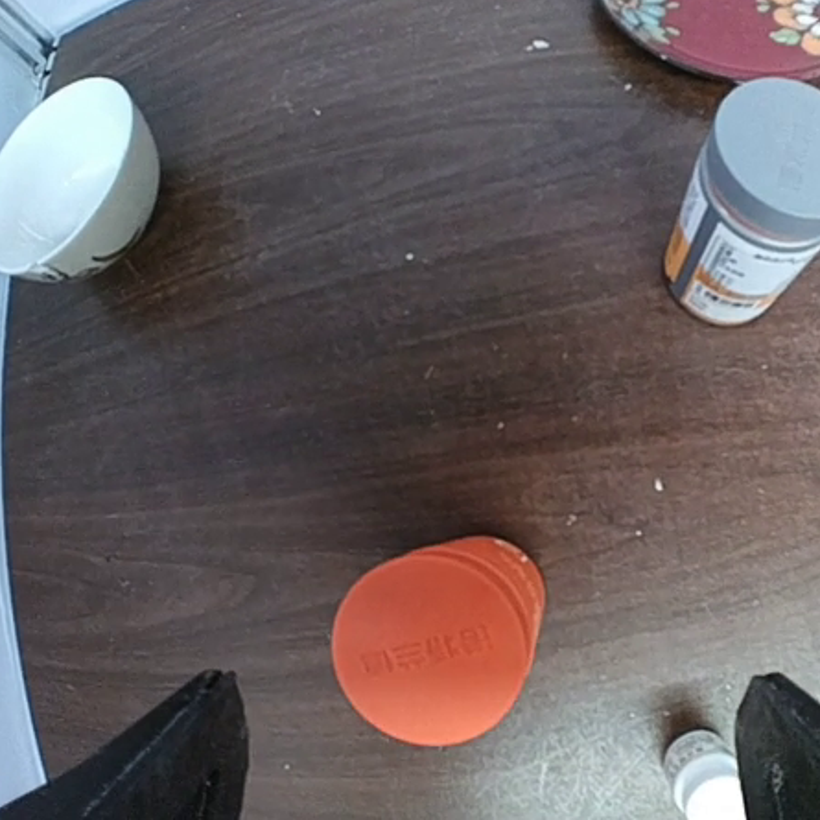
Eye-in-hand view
Distance of the white bottle cap at (701, 765) from the gripper fingertips?
1: 15.4 centimeters 2: 22.9 centimeters 3: 51.0 centimeters 4: 34.2 centimeters
1
Please find the distance between the orange cap at (439, 625) and the gripper's fingertips.
1: 5.8 centimeters 2: 3.7 centimeters
1
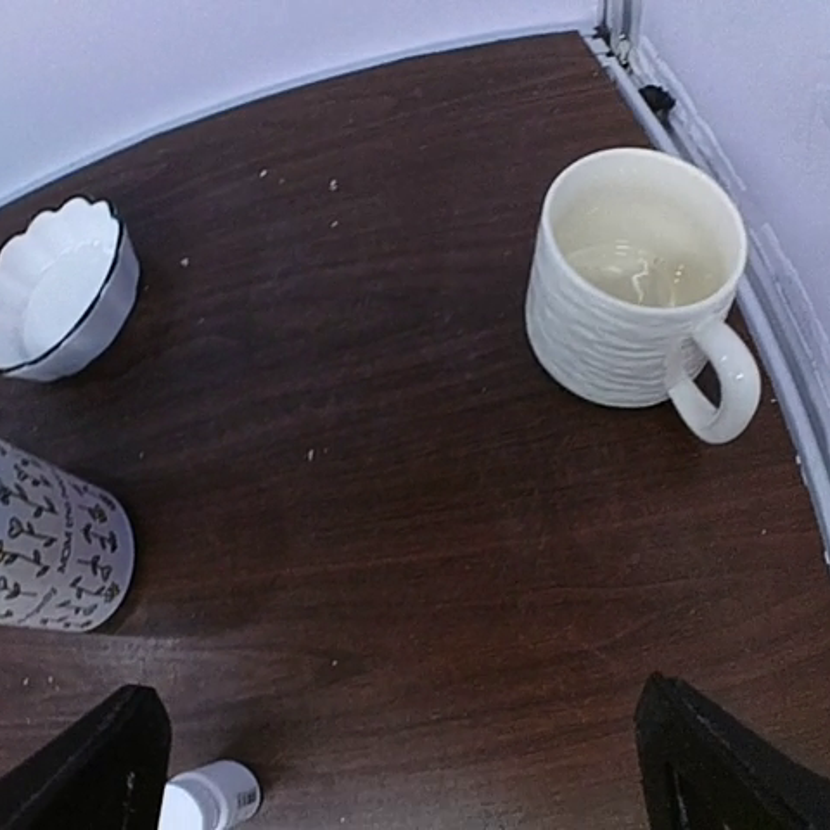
Distance of the small white bottle at (217, 796) from the gripper fingertips?
1: 45.3 centimeters 2: 28.3 centimeters 3: 17.7 centimeters 4: 72.5 centimeters
3
Please find the distance between the cream mug at (638, 255) and the gripper's fingertips.
1: 26.3 centimeters 2: 110.4 centimeters 3: 53.9 centimeters
1
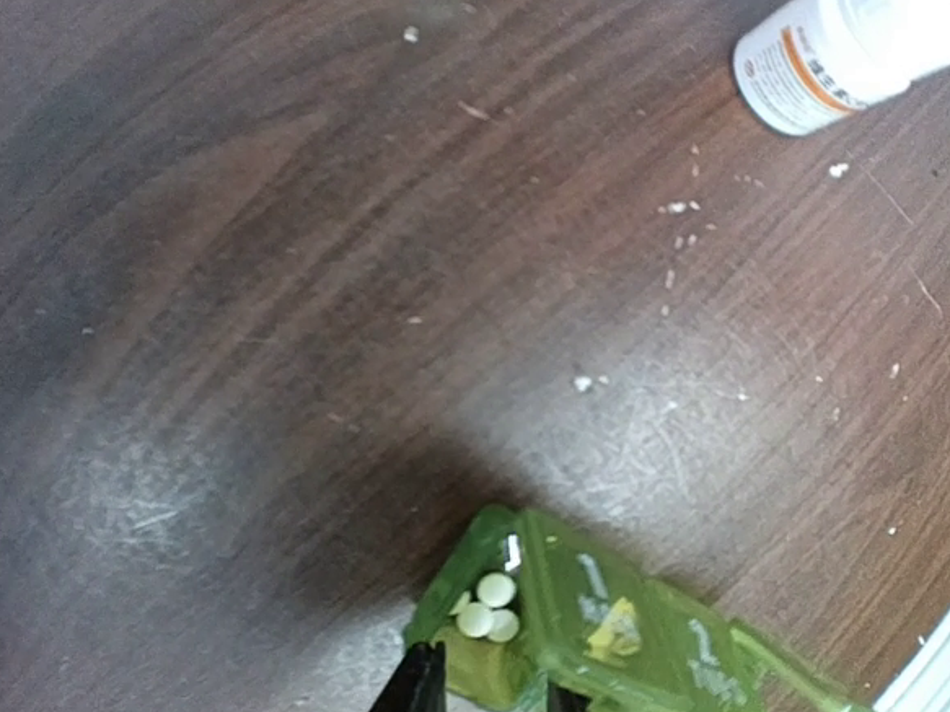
Distance of the small white bottle from the gripper fingertips?
1: 25.3 centimeters 2: 14.9 centimeters 3: 5.2 centimeters 4: 8.8 centimeters
2
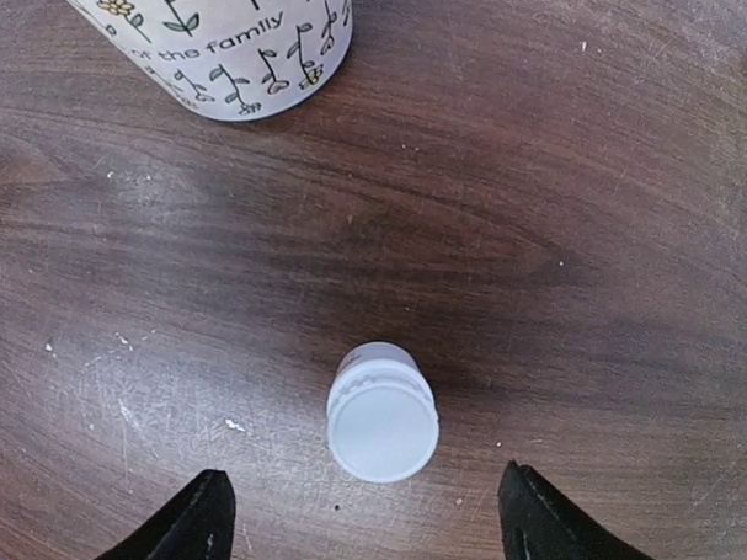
Distance of the cream mug from the gripper fingertips?
1: 6.2 centimeters 2: 12.3 centimeters 3: 48.6 centimeters 4: 24.5 centimeters
2
